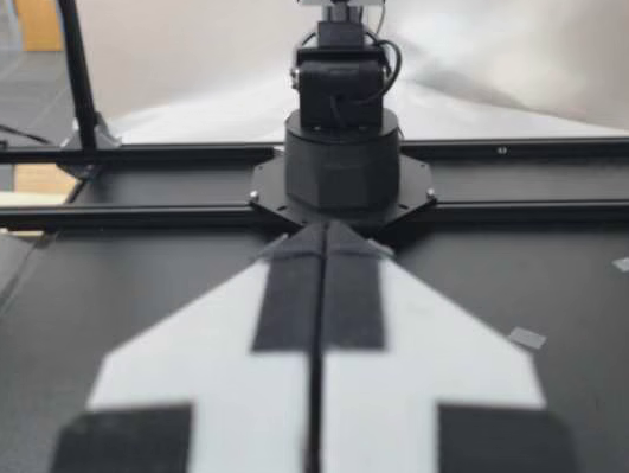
Work out how much farther the spot at (145, 49) lies from the camera than the spot at (477, 260) does.

approx. 31 cm

Please tell me the depth of the spot at (13, 273) as seen from the camera.

approx. 75 cm

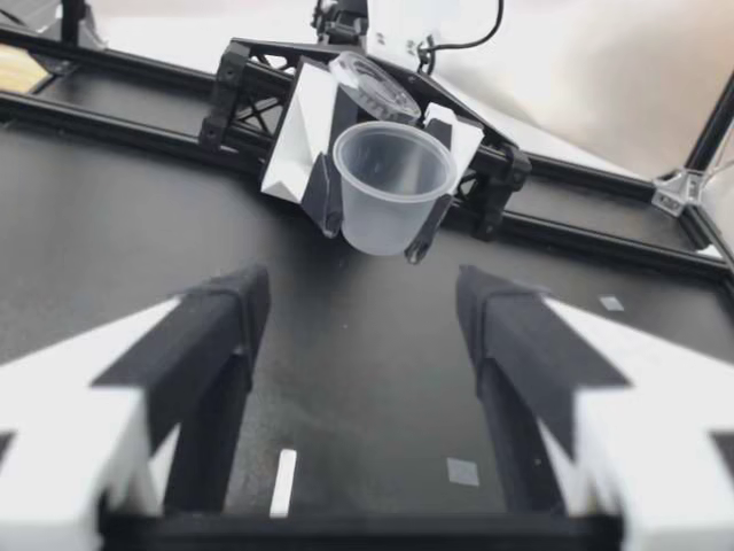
Work out how much farther the spot at (662, 76) lies from the camera than the spot at (55, 113) does.

approx. 17 cm

Please tell me the depth of the spot at (23, 31) as seen from the camera.

approx. 88 cm

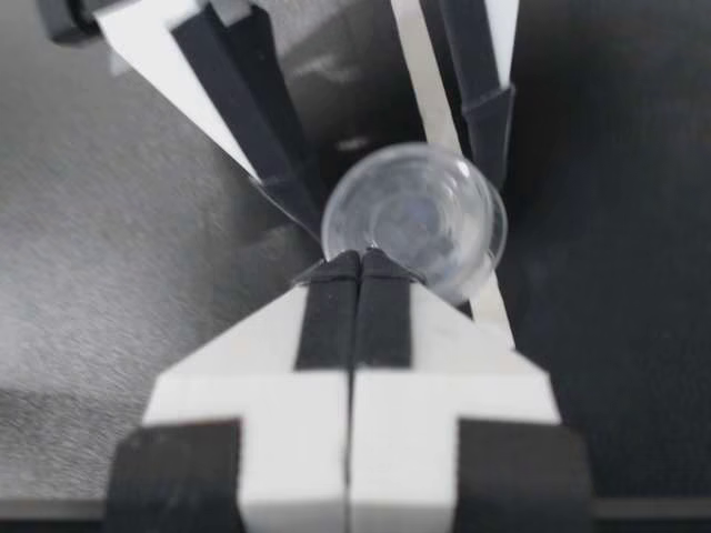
Work out how much farther the spot at (80, 181) lies from the camera than the spot at (638, 107) does.

approx. 6 cm

Please tell me the depth of the spot at (127, 40) as seen from the camera.

approx. 15 cm

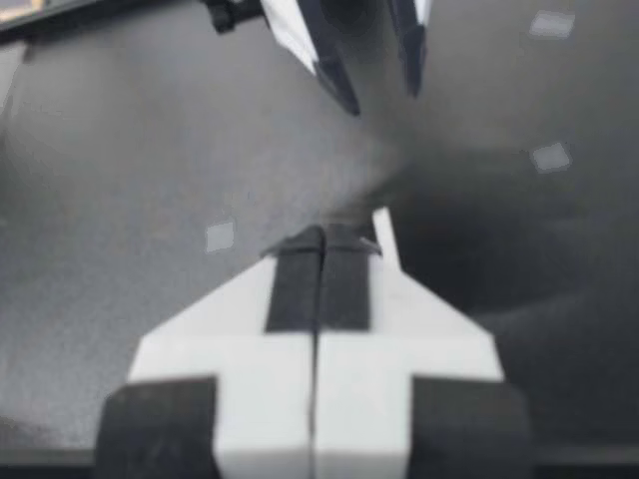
Work out how much farther the spot at (19, 332) lies from the camera than the spot at (578, 285) does.

approx. 8 cm

Please tell me the depth of the spot at (186, 169) as seen from the camera.

approx. 48 cm

